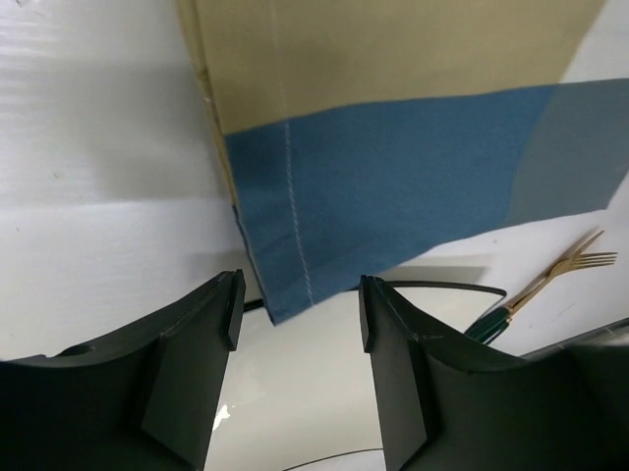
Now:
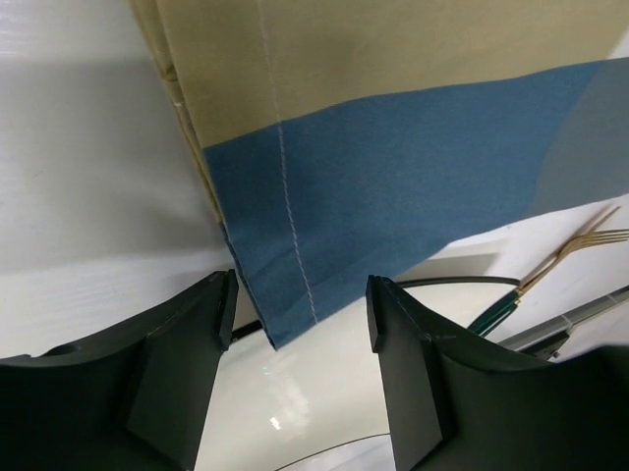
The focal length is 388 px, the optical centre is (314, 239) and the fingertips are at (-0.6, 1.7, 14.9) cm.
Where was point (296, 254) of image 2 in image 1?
[296, 239]
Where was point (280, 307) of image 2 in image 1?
[280, 285]
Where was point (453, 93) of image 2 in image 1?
[431, 105]
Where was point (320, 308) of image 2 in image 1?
[317, 292]
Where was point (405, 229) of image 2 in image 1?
[394, 226]
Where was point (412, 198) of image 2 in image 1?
[399, 198]
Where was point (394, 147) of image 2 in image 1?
[382, 150]
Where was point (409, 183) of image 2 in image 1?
[396, 183]
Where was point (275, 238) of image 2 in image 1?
[279, 222]
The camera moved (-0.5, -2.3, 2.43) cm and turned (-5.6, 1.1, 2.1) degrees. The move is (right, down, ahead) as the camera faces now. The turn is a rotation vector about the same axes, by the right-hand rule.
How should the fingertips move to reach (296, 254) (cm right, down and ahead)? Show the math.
Same point in image 1: (296, 239)
Lens distortion: small
Without the rotation = (296, 239) rotated by (5.6, -1.1, -2.1) degrees = (288, 202)
Shift in y = 202 - 254 = -52 px
Pixels from centre = 202 - 239 = -37 px
Depth = (focal length · move down - pixels from centre · move ahead) / shift = (388 · (-2.3) - (-37) · 2.43) / (-52) = (-892.4 - (-89.91)) / (-52) = -802.49 / (-52) = 15.4 cm
Right of the camera = (x - centre x) · depth / focal length = (296 - 314) · 15.4 / 388 = -0.7 cm
Down from the camera = (y - centre y) · depth / focal length = (254 - 239) · 15.4 / 388 = 0.6 cm
From the fingertips = (right, down, depth) - fingertips = (-0.7, 0.6, 15.4) - (-0.6, 1.7, 14.9) = (-0.1, -1.1, 0.5) cm
Is that point where the fingertips would close? maybe
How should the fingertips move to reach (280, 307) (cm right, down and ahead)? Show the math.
Same point in image 1: (280, 285)
Lens distortion: small
Without the rotation = (280, 285) rotated by (5.6, -1.1, -2.1) degrees = (274, 248)
Shift in y = 248 - 307 = -59 px
Pixels from centre = 248 - 239 = 9 px
Depth = (focal length · move down - pixels from centre · move ahead) / shift = (388 · (-2.3) - 9 · 2.43) / (-59) = (-892.4 - 21.87) / (-59) = -914.27 / (-59) = 15.5 cm
Right of the camera = (x - centre x) · depth / focal length = (280 - 314) · 15.5 / 388 = -1.4 cm
Down from the camera = (y - centre y) · depth / focal length = (307 - 239) · 15.5 / 388 = 2.7 cm
From the fingertips = (right, down, depth) - fingertips = (-1.4, 2.7, 15.5) - (-0.6, 1.7, 14.9) = (-0.8, 1.0, 0.6) cm
Is that point where the fingertips would close? maybe
